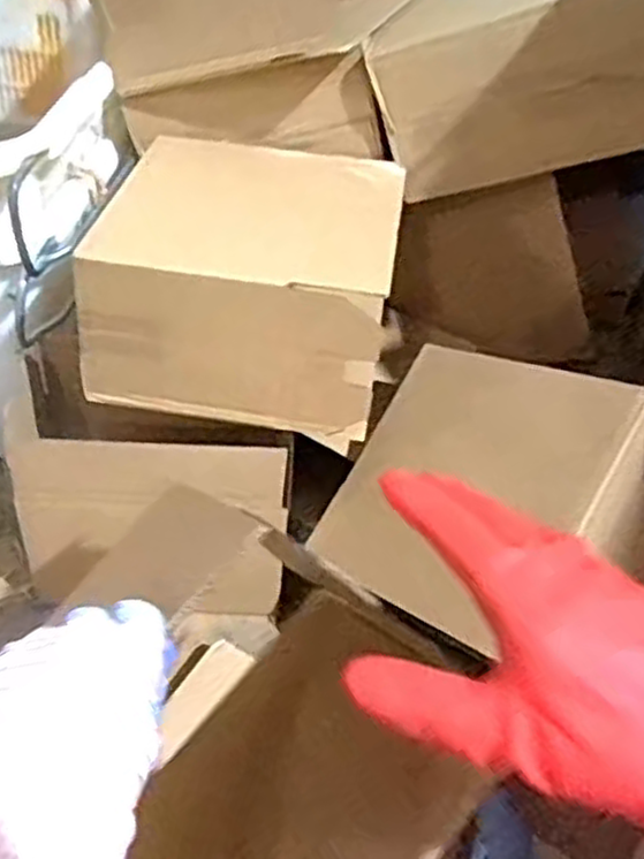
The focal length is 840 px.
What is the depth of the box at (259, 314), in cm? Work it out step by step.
Edges: (72, 273), (383, 310)
True size: about 28.8 cm
Apparent size = sqrt((383 - 72)^2 + (310 - 273)^2) = 313 px
Distance from the camera = focal length * true size / apparent size = 840 * 28.8 / 313 = 77.3 cm
